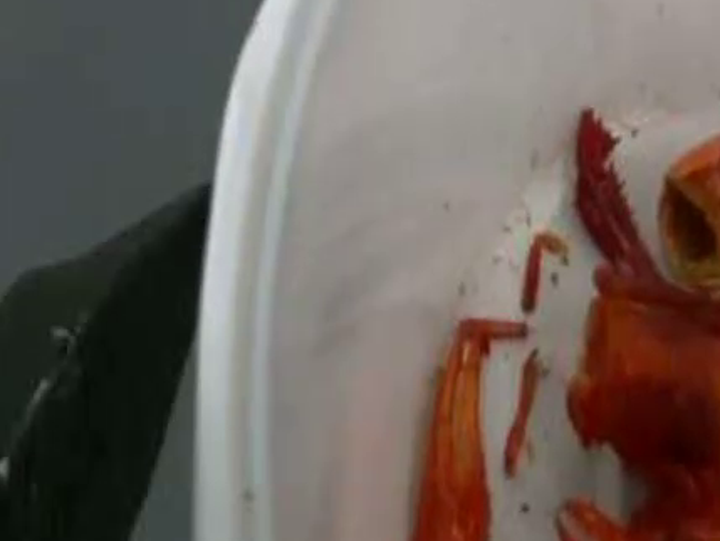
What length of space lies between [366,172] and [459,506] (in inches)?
2.21

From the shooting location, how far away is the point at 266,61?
0.338 feet

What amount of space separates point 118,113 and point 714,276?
15.3cm

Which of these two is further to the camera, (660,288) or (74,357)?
(660,288)

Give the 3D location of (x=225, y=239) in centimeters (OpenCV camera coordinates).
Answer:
(-1.4, -0.3, 9.2)

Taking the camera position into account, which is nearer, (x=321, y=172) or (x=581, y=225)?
(x=321, y=172)

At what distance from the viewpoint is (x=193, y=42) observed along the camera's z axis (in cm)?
23.0

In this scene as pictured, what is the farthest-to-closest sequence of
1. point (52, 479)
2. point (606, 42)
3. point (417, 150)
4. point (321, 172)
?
point (606, 42) → point (417, 150) → point (321, 172) → point (52, 479)

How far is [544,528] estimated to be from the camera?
0.16 metres

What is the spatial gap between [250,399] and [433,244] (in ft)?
0.27

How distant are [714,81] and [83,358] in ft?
0.50

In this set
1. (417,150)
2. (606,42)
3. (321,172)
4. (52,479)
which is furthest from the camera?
(606,42)

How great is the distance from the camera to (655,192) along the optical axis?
0.18m

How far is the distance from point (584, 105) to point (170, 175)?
104 millimetres

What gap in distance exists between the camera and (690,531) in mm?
147

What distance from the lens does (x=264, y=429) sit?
87mm

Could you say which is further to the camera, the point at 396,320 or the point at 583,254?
the point at 583,254

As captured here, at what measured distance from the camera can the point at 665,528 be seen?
0.485 ft

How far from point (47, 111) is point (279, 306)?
5.99 inches

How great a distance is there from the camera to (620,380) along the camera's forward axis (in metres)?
0.15

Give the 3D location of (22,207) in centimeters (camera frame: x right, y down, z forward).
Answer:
(-8.2, -1.2, 21.3)

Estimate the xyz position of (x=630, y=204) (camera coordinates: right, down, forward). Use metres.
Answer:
(0.063, -0.012, 0.184)

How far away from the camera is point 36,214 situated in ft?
0.69
